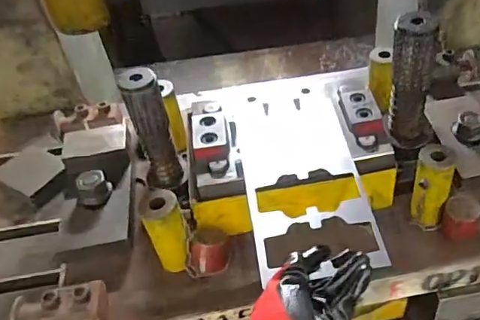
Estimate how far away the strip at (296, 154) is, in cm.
57.0
